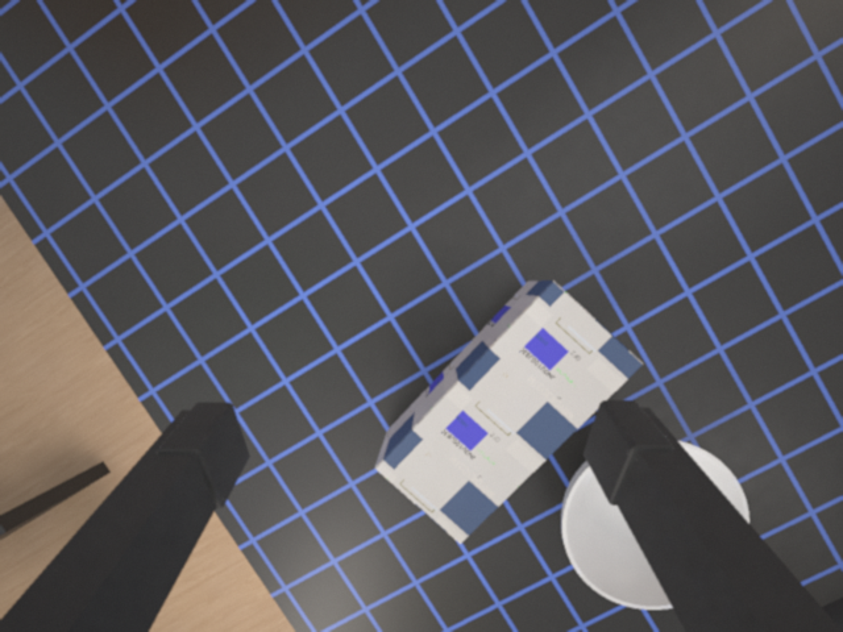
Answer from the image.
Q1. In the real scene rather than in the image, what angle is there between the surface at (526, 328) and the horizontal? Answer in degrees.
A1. 0

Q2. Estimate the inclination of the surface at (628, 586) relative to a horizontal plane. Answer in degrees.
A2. 59

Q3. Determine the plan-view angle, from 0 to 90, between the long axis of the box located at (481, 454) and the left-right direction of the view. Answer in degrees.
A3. 48

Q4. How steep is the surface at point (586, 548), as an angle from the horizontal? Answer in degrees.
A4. 45

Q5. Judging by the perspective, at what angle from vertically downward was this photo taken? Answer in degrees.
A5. 6

